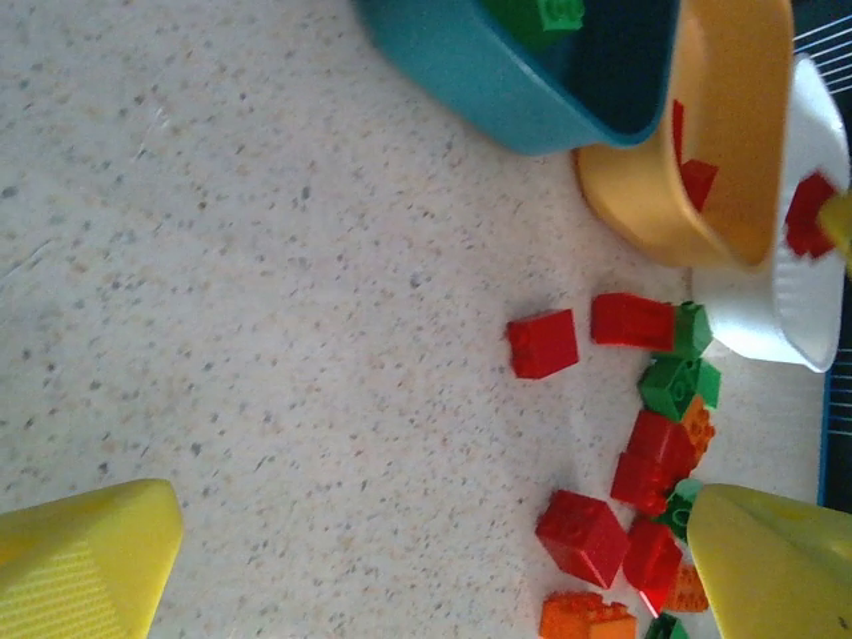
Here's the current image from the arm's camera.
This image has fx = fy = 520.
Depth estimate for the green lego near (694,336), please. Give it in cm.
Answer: roughly 35.0 cm
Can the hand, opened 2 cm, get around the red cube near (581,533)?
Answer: nope
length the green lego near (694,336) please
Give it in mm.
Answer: roughly 39 mm
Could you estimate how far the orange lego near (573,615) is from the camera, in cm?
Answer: roughly 27.9 cm
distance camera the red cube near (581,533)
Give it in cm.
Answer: roughly 27.3 cm
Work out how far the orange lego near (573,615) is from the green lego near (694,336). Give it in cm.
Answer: roughly 19.5 cm
